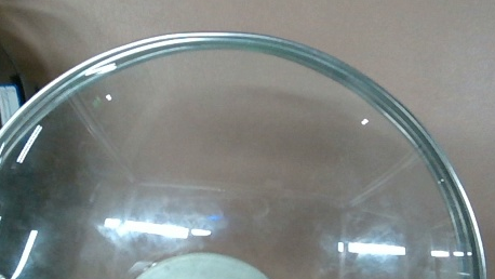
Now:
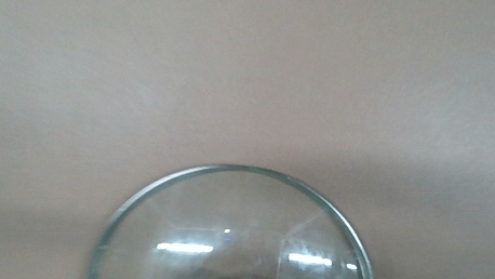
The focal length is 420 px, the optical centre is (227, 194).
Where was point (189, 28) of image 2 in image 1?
out of view
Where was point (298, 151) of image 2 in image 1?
[429, 61]
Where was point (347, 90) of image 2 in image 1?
[473, 8]
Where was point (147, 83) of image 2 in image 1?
[308, 2]
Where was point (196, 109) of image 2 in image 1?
[348, 25]
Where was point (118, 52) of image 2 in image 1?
out of view
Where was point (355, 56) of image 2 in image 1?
out of view
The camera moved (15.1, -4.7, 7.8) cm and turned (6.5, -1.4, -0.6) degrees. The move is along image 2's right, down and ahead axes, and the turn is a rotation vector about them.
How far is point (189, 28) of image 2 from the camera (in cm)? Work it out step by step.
In image 1: out of view, so can't triangulate
Depth by eye: about 32.2 cm
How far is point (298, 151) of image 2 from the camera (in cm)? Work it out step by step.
In image 1: (429, 61)
Lens distortion: small
With the camera's turn undone = (429, 61) rotated by (-6.5, 1.4, 0.6) degrees = (437, 113)
Shift in x = 437 - 298 = 139 px
Pixels from centre = 437 - 227 = 210 px
Depth = (focal length * move right - pixels from centre * move ahead) / shift = (420 * 15.1 - 210 * 7.8) / 139 = (6342 - 1638) / 139 = 4704 / 139 = 33.8 cm
